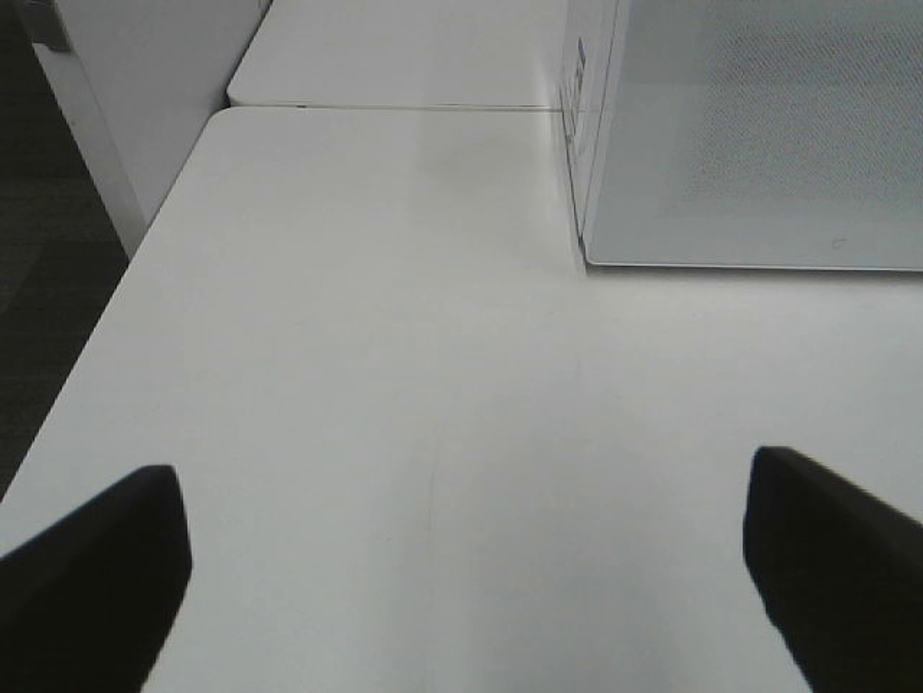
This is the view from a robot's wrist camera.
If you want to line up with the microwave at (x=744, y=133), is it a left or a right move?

right

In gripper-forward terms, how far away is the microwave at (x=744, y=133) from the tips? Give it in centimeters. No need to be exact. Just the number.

35

